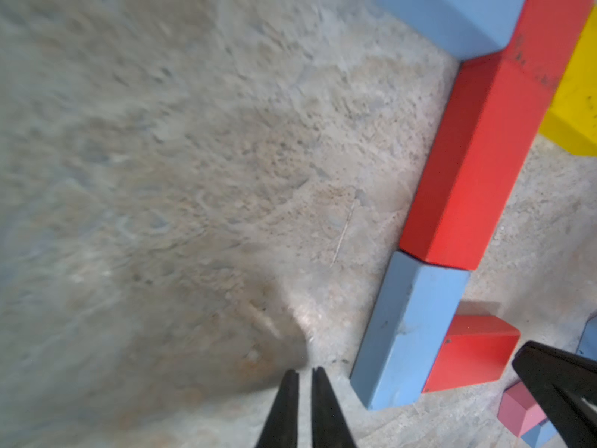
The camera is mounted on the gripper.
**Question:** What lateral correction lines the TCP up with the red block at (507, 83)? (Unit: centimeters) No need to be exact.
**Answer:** About 6 cm right, I think.

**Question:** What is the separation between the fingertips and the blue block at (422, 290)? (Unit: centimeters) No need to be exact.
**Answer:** Looks like 5 cm.

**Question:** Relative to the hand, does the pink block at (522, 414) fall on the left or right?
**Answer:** That's right.

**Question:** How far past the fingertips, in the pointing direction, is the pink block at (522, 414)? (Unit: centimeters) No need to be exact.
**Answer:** About 4 cm along the axis.

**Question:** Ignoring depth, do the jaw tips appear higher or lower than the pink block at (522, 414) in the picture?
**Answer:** The jaw tips are higher in the picture.

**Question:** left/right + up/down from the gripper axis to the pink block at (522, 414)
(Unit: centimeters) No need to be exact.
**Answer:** It's 15 cm right and 10 cm down.

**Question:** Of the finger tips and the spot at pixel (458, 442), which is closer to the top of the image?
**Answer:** The finger tips are nearer the top of the image than the spot at pixel (458, 442).

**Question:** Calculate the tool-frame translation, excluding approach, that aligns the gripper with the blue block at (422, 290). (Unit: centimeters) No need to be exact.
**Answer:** Move 4 cm right and 3 cm up.

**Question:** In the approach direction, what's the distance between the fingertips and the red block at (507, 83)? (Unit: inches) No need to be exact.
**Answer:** That'd be 1 in.

